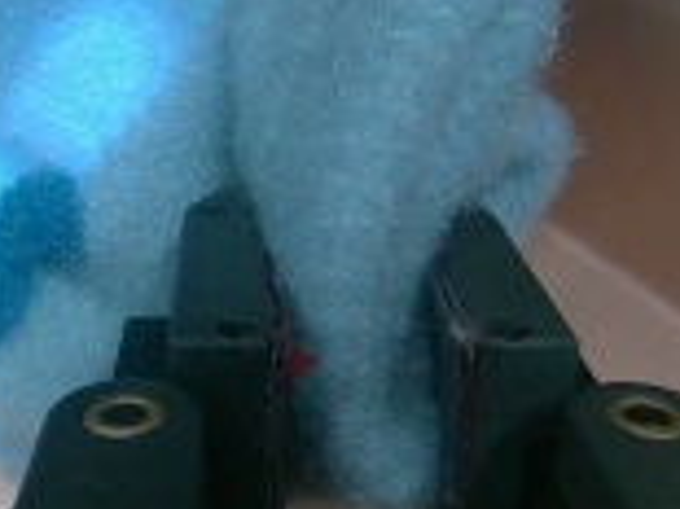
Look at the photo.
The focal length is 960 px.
Give me the range from the camera to the light blue fleece glove at <81, 151>. (in inches) -> 4.0 in
Pick the nearer of the surface at <85, 440> and the surface at <458, 98>. -> The surface at <85, 440>
Camera-to-surface at <59, 103> range, in inches? -> 3.9 in
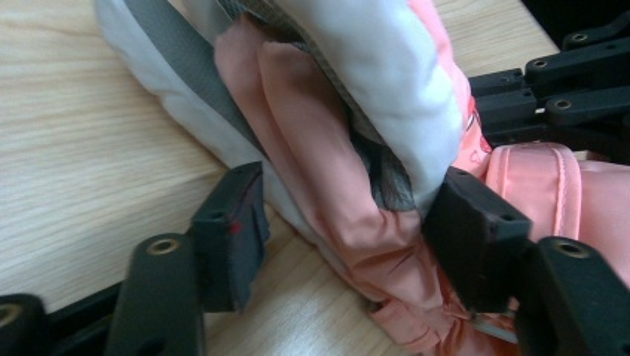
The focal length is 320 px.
Give me the range from the camera to the bunched glove at <335, 171>. (in inches) -> 3.3 in
Pick the nearer of the surface at <171, 178> and the surface at <257, 55>. -> The surface at <257, 55>
Camera-to-surface at <494, 37> range, in inches? -> 10.4 in
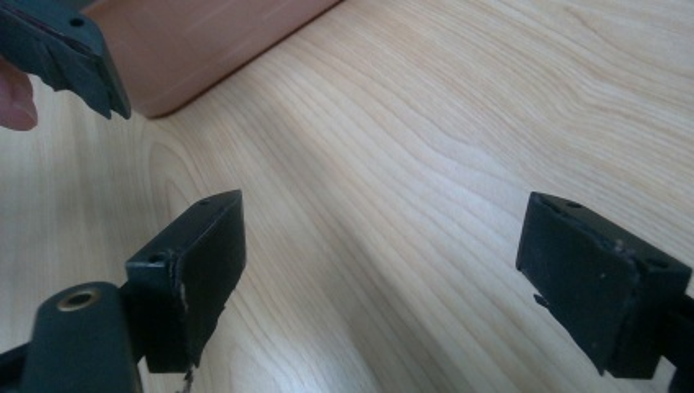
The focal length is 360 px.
Give me the range from the camera to the surface at <554, 61>. (in inches) -> 6.6 in
Pick the nearer of the surface at <627, 210> and the basket at <203, 41>. -> The surface at <627, 210>
Camera-to-surface at <617, 112> range, in inches? -> 5.7 in
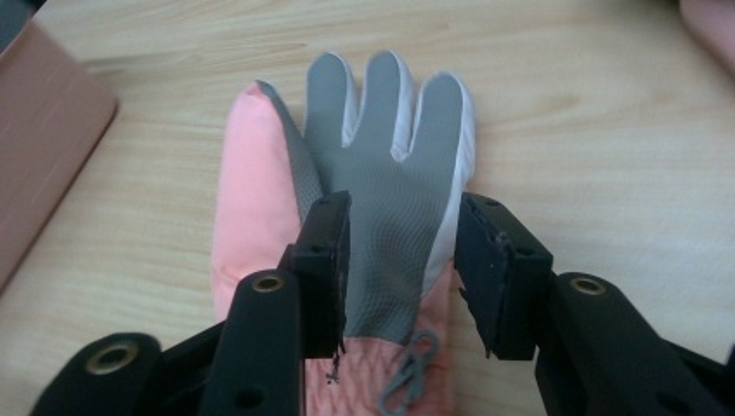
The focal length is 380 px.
Give me the range from the camera to the small grey clip at <404, 373>. (in inches) -> 4.6 in
Pick the nearer of the surface at <680, 73> and the surface at <153, 96>. -> The surface at <680, 73>
Camera-to-surface at <399, 385> range, in inches? -> 4.5 in
